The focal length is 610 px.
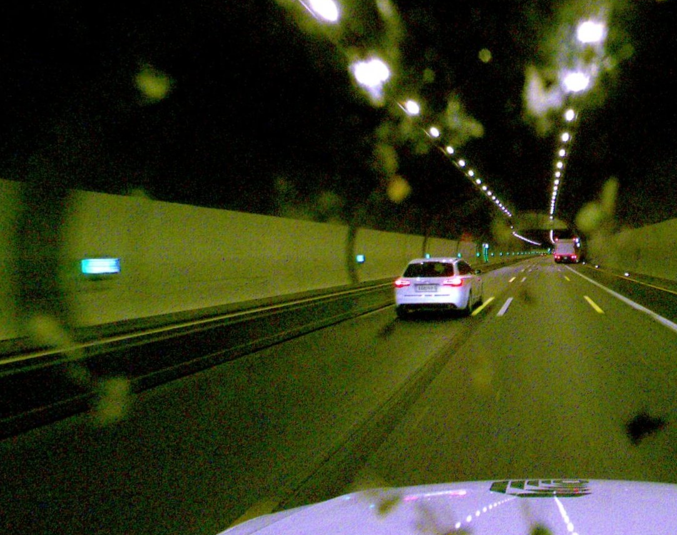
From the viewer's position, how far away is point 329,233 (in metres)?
30.3

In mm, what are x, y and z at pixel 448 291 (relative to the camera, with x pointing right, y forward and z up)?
(2435, 13226, -538)

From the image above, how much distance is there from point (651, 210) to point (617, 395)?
28.8m

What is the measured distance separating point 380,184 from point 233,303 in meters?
14.0

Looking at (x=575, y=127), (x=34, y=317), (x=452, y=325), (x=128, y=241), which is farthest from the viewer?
(x=575, y=127)

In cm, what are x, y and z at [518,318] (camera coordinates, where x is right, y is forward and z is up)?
(409, 1349, -119)

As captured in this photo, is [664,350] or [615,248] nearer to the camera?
[664,350]

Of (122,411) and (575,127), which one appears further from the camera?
(575,127)

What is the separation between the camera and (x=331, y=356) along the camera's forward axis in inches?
381

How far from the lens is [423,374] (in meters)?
7.72

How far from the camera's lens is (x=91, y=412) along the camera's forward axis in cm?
713

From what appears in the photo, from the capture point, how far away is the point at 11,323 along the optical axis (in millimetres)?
13908

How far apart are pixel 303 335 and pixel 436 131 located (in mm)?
18738

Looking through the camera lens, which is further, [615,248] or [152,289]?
[615,248]

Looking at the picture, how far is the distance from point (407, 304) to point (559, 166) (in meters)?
30.3

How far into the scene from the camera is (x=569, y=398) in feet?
19.4

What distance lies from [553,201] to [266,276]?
5126 centimetres

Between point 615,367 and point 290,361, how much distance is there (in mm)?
4653

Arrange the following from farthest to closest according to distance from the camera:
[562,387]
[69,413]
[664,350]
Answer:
[664,350]
[69,413]
[562,387]

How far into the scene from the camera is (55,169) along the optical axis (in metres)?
14.8

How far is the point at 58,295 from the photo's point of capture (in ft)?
49.6

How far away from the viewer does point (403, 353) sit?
9.53m

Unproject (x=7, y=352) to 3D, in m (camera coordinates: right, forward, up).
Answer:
(-4.87, 11.71, -1.30)
